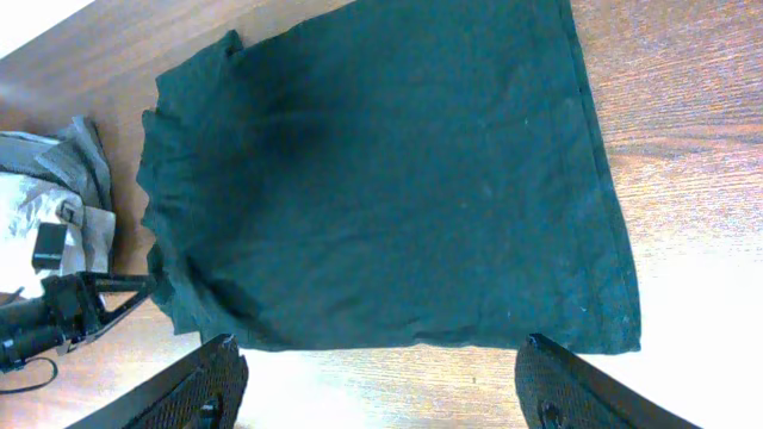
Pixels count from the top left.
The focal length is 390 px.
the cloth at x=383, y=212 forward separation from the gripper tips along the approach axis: 28.6 centimetres
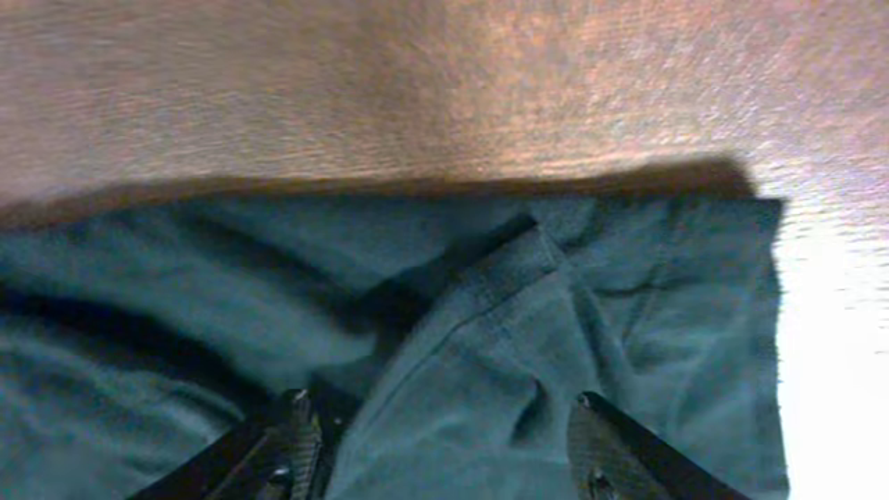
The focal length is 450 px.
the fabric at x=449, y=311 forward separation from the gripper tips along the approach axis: 4.8 centimetres
